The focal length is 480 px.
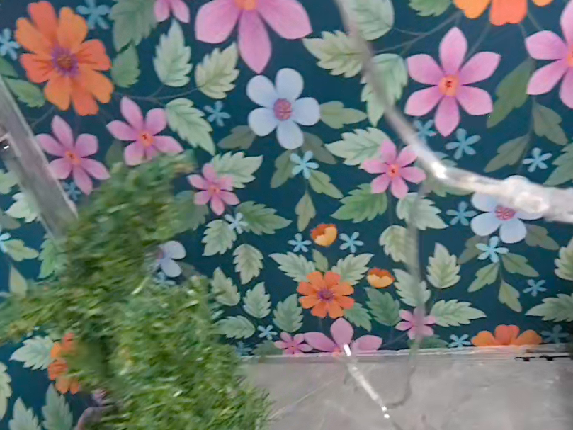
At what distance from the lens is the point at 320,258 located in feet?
2.20

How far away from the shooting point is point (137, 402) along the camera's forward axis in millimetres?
257

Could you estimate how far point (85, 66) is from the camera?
614mm

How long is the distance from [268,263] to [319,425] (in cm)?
22.7

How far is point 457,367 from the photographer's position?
64.0cm

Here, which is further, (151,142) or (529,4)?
(151,142)

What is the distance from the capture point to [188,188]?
665mm

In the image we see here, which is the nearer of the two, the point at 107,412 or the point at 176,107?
the point at 107,412

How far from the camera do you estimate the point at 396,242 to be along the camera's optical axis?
62.9 cm

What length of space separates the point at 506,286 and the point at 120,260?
21.14 inches

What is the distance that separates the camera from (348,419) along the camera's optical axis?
2.006 ft

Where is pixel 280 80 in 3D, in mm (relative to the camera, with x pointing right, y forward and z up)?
(-4, 564, 136)

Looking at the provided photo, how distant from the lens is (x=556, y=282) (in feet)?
1.97

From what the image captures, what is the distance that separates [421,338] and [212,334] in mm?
477

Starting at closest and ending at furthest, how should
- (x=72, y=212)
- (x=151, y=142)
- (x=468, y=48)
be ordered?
1. (x=468, y=48)
2. (x=151, y=142)
3. (x=72, y=212)

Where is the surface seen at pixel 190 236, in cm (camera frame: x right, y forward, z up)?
(-13.7, 70.5, -3.4)

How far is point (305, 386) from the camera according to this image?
0.68 meters

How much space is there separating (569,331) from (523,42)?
0.38 meters

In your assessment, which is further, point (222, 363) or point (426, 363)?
point (426, 363)

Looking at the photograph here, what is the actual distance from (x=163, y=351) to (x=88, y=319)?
0.04 meters

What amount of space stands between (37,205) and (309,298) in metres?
0.40

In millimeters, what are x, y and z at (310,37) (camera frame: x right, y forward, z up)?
(28, 534, 170)

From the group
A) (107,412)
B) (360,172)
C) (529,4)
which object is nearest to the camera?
(107,412)
